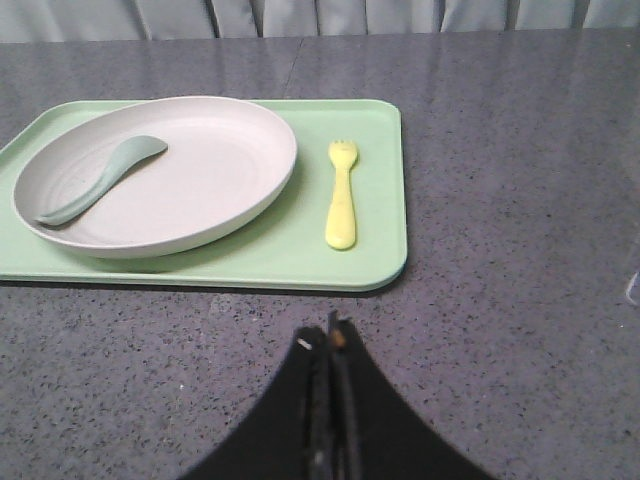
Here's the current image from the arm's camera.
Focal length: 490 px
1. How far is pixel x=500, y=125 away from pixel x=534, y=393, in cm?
Around 29.5 centimetres.
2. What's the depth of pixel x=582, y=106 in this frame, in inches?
Around 19.6 inches.
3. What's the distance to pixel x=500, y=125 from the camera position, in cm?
Around 48.0 centimetres.
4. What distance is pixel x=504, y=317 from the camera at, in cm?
Around 30.0 centimetres.
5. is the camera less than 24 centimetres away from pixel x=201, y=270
Nope.
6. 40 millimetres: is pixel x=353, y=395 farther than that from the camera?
Yep.
